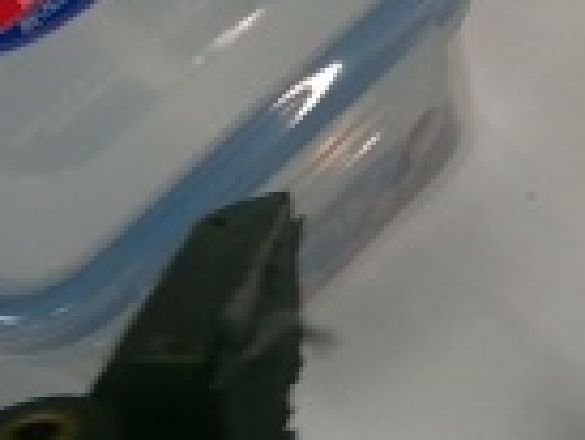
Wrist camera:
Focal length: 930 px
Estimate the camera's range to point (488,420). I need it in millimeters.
About 145 millimeters

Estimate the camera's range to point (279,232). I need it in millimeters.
About 93 millimeters

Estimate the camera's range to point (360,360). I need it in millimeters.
About 157 millimeters

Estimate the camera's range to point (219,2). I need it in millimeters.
About 142 millimeters

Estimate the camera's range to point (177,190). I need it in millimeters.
About 131 millimeters

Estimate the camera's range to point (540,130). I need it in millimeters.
About 168 millimeters

